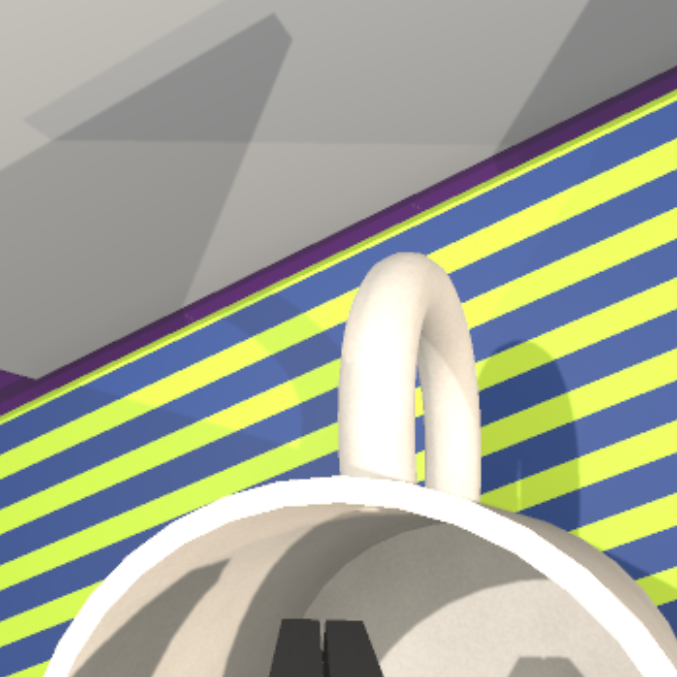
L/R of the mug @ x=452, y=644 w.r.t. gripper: right
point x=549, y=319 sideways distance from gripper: 5.0 centimeters right
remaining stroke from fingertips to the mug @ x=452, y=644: 5.4 centimeters
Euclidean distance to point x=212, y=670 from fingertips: 5.8 centimeters
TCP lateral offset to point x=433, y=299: 1.7 centimeters right
